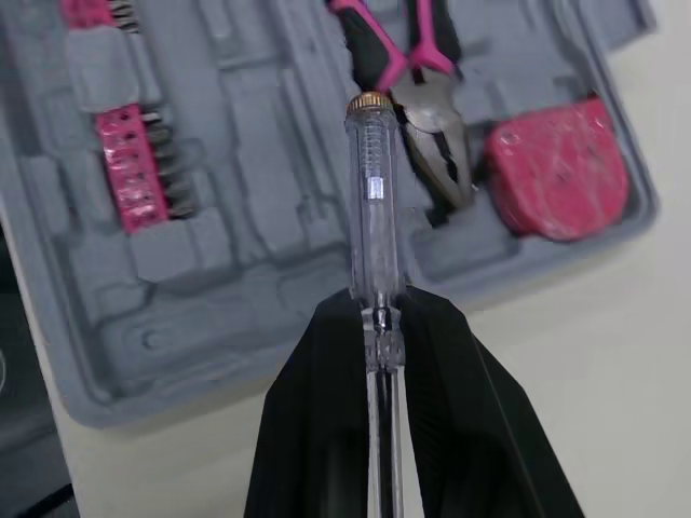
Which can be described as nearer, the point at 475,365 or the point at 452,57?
the point at 475,365

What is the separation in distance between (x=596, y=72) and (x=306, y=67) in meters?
0.13

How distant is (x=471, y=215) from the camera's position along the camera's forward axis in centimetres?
17.6

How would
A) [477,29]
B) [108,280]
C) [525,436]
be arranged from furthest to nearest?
[477,29], [108,280], [525,436]

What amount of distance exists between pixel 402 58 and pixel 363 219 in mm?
105

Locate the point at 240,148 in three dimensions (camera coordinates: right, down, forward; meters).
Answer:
(-0.040, -0.044, 0.161)

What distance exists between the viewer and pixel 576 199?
0.17 metres

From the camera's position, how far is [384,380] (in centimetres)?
8.8

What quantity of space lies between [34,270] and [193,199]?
0.189 ft

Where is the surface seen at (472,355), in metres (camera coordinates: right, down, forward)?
(0.021, 0.015, 0.068)

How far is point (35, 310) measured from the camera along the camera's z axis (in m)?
0.14

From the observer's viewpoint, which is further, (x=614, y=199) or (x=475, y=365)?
(x=614, y=199)

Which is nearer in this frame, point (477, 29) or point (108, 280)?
point (108, 280)

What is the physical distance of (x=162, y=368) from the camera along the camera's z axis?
0.501 ft

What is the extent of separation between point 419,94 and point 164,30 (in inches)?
4.02

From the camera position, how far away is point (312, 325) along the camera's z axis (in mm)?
79

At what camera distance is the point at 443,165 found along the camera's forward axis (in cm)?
17.0

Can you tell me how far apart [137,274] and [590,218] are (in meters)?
0.18

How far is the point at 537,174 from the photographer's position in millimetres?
168

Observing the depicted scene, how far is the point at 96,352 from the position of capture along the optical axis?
0.15 m

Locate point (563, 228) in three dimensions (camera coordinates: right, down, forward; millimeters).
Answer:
(88, -14, 168)

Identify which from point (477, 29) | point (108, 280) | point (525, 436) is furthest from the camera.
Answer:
point (477, 29)

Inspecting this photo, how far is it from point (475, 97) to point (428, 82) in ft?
0.08
